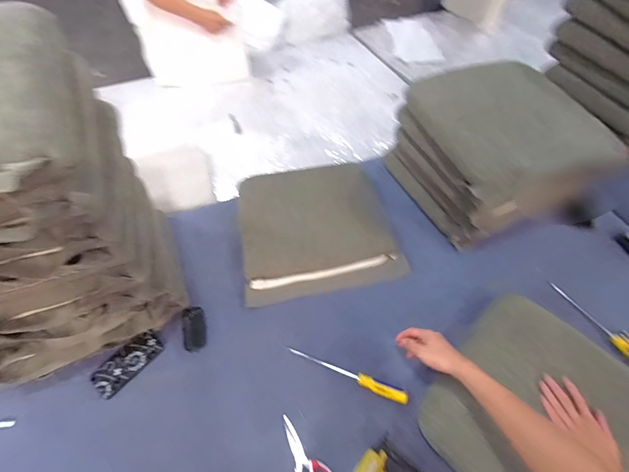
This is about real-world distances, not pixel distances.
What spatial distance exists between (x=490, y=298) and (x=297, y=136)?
104.0cm

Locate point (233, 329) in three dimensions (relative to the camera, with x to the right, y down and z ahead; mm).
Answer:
(-205, 236, 819)

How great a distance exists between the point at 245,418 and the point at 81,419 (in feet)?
1.193

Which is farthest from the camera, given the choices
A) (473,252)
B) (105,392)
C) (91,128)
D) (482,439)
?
(473,252)

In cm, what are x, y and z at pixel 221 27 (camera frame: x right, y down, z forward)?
(-47.5, -106.6, 165.5)

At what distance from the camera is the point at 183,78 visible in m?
1.778

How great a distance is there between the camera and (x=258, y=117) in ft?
5.361

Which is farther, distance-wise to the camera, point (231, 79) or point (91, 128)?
point (231, 79)

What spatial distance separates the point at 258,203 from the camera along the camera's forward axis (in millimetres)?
960

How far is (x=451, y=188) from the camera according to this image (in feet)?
2.938

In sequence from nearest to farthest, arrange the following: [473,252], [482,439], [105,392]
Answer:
[482,439] < [105,392] < [473,252]

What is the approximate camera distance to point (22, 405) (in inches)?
29.12

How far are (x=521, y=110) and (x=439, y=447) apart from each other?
825 millimetres

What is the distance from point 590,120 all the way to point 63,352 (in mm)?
1506

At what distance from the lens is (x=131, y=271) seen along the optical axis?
0.668 metres

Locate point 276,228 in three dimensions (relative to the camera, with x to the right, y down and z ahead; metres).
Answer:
(-0.106, -0.021, 0.890)

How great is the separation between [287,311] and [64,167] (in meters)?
0.564

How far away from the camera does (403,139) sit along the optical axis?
1.012 metres

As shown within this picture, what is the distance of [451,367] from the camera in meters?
0.619

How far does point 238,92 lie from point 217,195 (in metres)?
0.703

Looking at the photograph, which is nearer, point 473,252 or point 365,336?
point 365,336

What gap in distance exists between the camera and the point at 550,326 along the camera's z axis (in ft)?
2.613

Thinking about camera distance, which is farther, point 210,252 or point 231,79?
point 231,79
